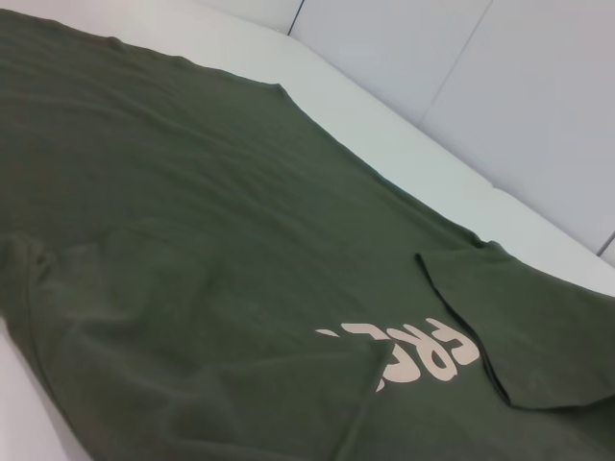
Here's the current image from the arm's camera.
delta depth point (x=201, y=20) vs point (x=475, y=403), in cm?
Answer: 61.2 cm.
Estimate the distance between the camera and point (x=525, y=182). Answer in cm.
Answer: 96.4 cm.
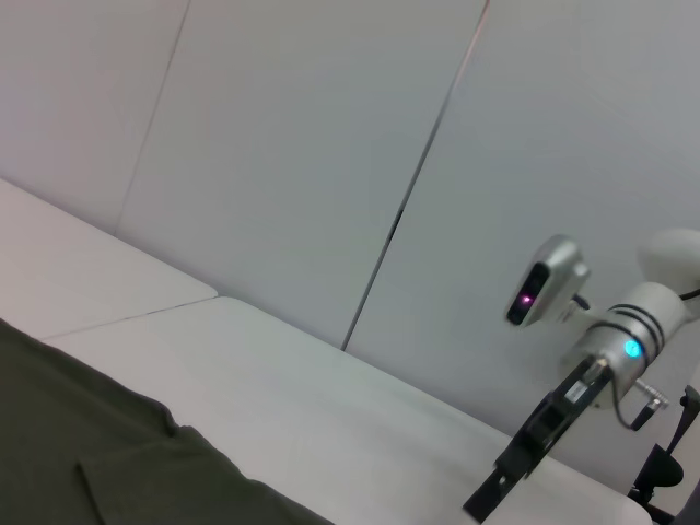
delta depth point (x=66, y=237) vs point (x=330, y=465), in cm?
Answer: 31.0 cm.
Estimate the distance between the camera and point (x=446, y=370). Answer in cm.
Answer: 86.6 cm.
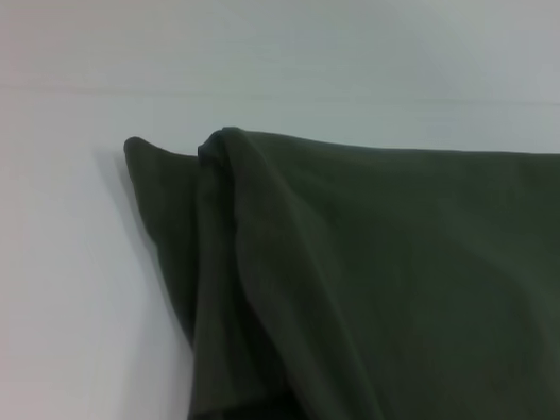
delta depth point (x=355, y=263) vs point (x=147, y=379), in cm?
Answer: 8.5 cm.
Estimate the distance between the camera and point (x=11, y=375). Answer in cm.
Answer: 22.0 cm.
